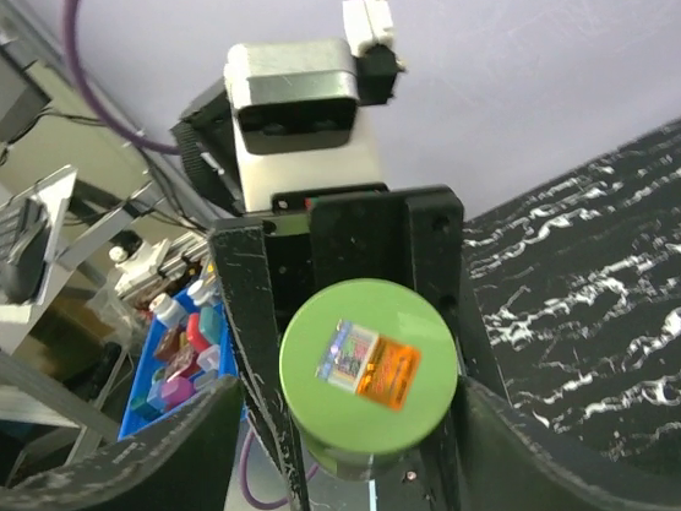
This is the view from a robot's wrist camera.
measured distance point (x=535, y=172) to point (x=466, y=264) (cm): 23.1
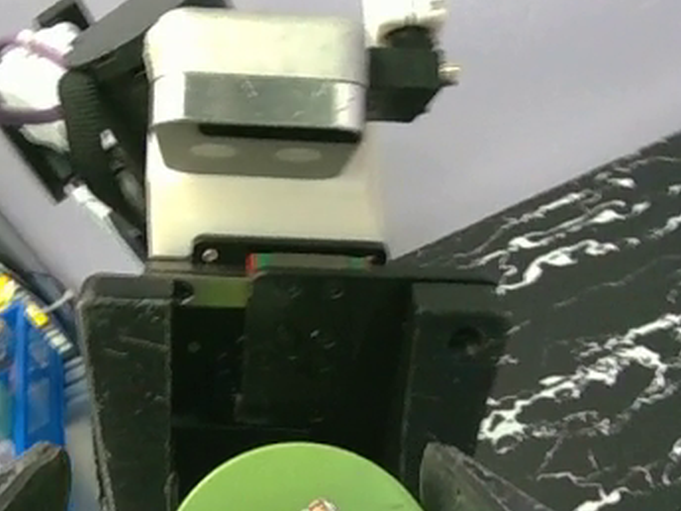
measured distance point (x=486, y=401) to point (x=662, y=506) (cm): 36.5
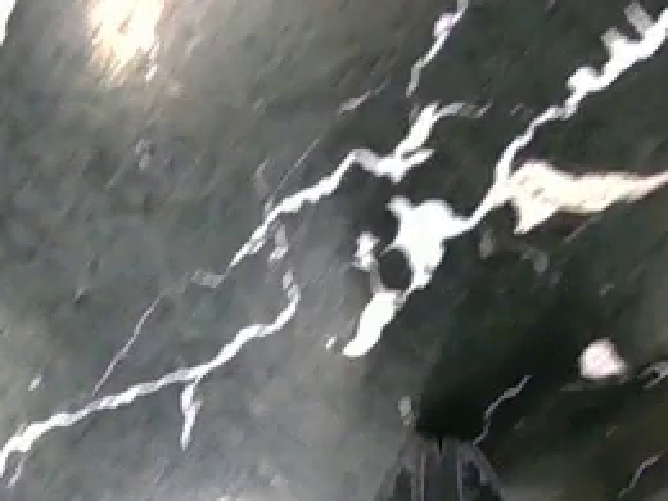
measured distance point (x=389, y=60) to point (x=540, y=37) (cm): 1.9
